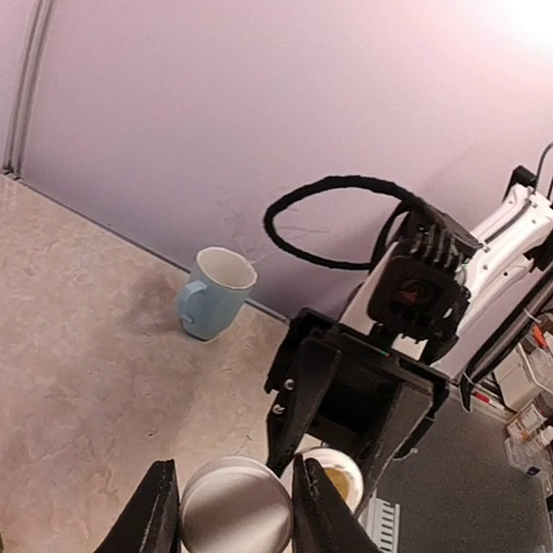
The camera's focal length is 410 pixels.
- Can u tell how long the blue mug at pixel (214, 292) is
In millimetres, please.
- I make the blue mug at pixel (214, 292) about 130 millimetres.
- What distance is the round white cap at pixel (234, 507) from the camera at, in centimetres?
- Looks like 8.5 centimetres.
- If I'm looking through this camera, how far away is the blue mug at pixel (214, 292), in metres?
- Looks like 0.503 metres.
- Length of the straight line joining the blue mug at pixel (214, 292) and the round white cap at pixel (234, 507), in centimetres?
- Approximately 42.0 centimetres.
